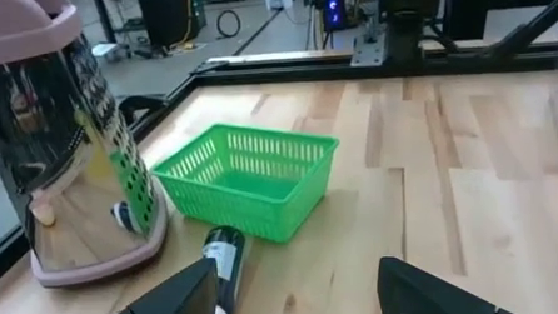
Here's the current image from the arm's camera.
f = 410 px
Q1. Where does the white label at pixel (217, 249) sit laterally compared with the fingertips? Measure in centimeters.
A1. left: 4.7

